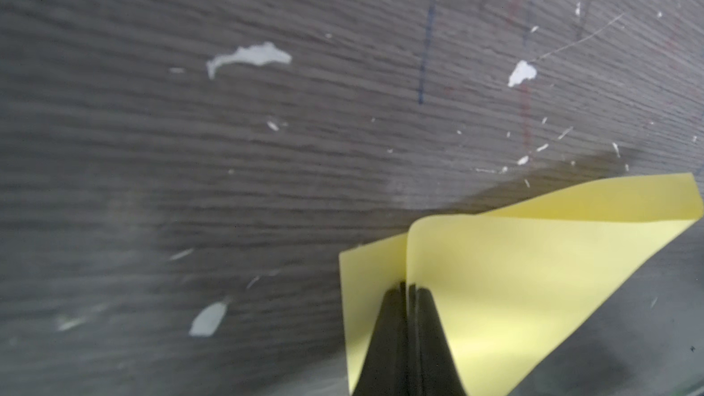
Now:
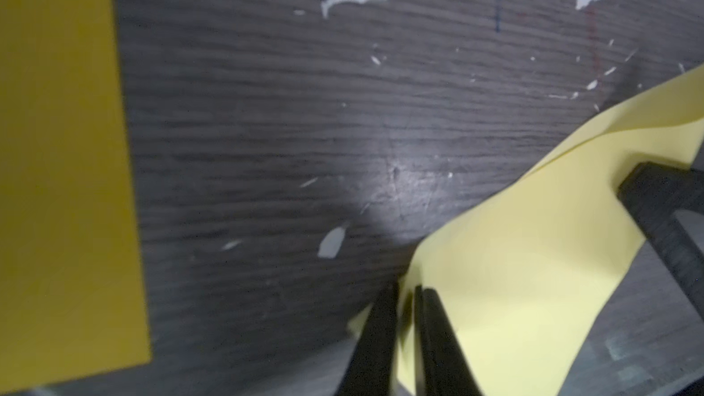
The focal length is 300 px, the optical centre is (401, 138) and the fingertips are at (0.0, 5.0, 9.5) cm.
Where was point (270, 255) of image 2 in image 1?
[126, 334]
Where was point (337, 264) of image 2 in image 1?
[212, 344]
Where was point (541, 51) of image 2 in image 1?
[469, 125]
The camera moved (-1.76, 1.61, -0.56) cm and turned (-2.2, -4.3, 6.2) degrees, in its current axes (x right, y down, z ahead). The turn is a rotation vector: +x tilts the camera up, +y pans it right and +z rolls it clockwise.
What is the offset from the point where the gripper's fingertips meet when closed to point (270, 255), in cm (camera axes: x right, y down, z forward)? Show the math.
Same point in image 1: (126, 334)
Lens distortion: small
Without the rotation = (126, 334) rotated by (2.2, 4.3, -6.2) degrees = (190, 332)
Disparity in x = 190 - 270 = -80 px
Pixels from centre = 190 - 401 = -211 px
Depth = (focal length * move right - pixels from centre * move ahead) / disparity = (300 * (-1.76) - (-211) * (-0.56)) / (-80) = (-528 - 118.16) / (-80) = -646.16 / (-80) = 8.1 cm
Right of the camera ~ -3.5 cm
Down from the camera ~ 2.9 cm
Offset = (right, down, depth) - fingertips = (-3.5, 2.9, 8.1) - (0.0, 5.0, 9.5) = (-3.5, -2.1, -1.4) cm
Would closing now pinch that exact spot? no
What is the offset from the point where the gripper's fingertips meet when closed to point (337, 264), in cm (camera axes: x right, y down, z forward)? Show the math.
Same point in image 1: (212, 344)
Lens distortion: small
Without the rotation = (212, 344) rotated by (2.2, 4.3, -6.2) degrees = (267, 336)
Disparity in y = 336 - 264 = 72 px
Pixels from centre = 336 - 138 = 198 px
Depth = (focal length * move down - pixels from centre * move ahead) / disparity = (300 * 1.61 - 198 * (-0.56)) / 72 = (483 - (-110.88)) / 72 = 593.88 / 72 = 8.2 cm
Right of the camera ~ -1.8 cm
Down from the camera ~ 3.3 cm
Offset = (right, down, depth) - fingertips = (-1.8, 3.3, 8.2) - (0.0, 5.0, 9.5) = (-1.8, -1.7, -1.3) cm
Would closing now pinch that exact spot? no
